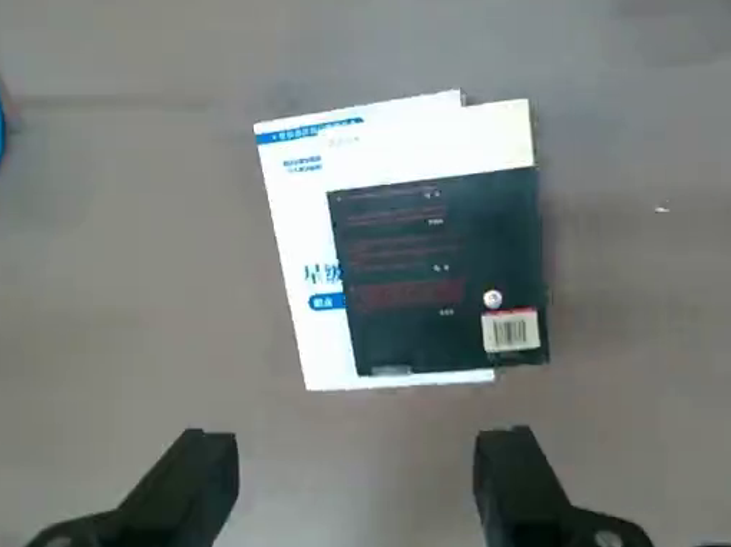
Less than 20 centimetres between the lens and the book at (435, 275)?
No
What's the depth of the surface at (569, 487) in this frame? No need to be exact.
52 centimetres
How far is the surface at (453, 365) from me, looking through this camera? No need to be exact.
46 centimetres
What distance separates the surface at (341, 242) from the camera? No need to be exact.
46 centimetres
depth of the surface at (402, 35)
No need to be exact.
46 centimetres
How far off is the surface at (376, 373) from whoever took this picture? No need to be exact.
47 centimetres
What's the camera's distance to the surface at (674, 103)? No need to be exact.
42 centimetres
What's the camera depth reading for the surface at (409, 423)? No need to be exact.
54 centimetres
